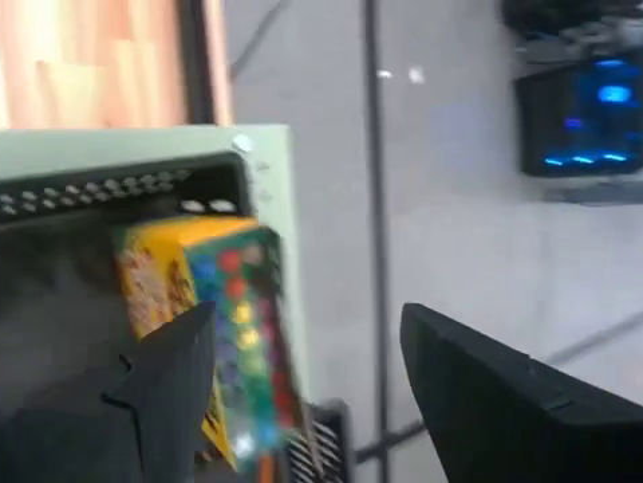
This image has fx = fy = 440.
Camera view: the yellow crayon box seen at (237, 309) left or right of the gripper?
left
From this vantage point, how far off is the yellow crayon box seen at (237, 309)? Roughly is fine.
13 centimetres
